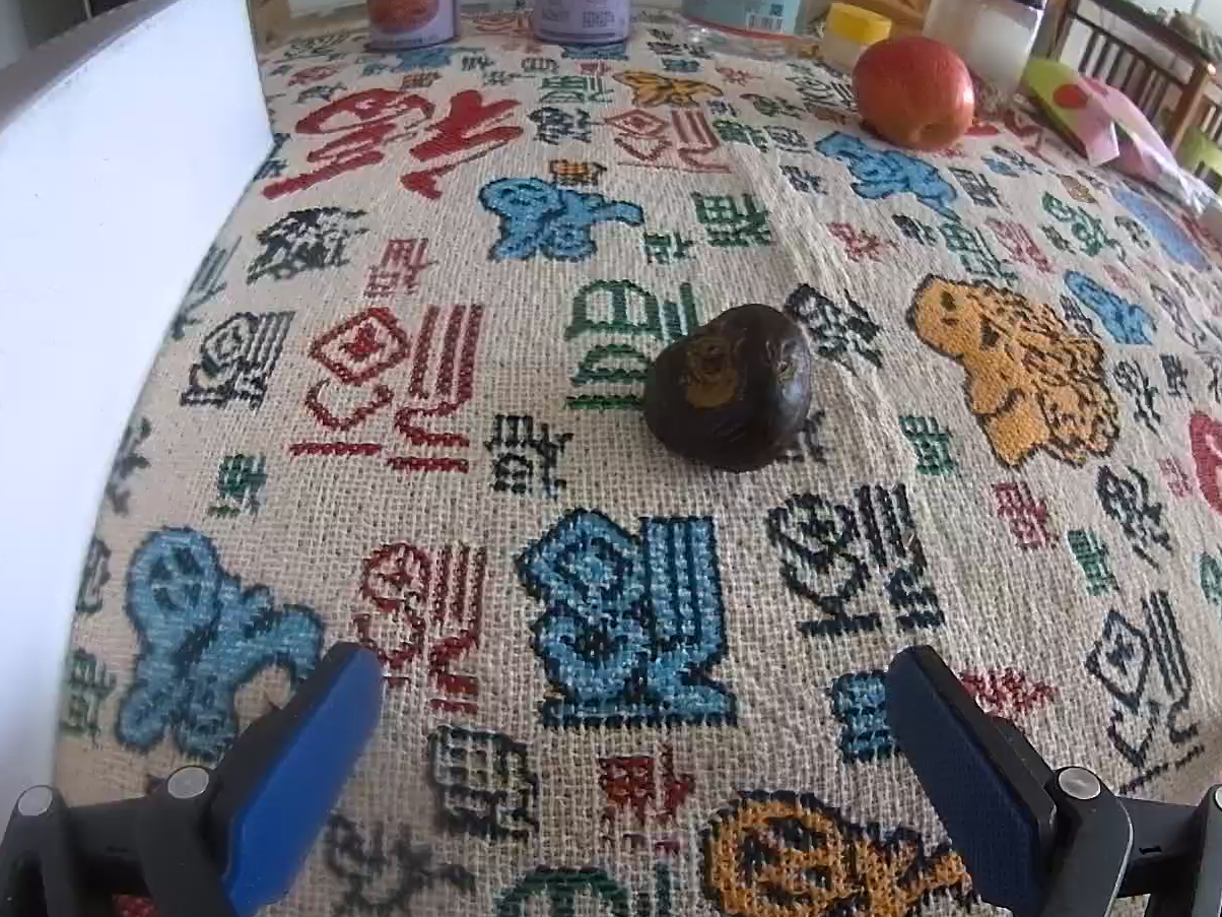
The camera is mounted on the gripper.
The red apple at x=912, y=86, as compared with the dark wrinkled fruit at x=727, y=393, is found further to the right in the image.
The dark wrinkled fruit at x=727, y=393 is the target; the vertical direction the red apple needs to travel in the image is down.
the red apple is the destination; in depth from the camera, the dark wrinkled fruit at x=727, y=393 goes farther
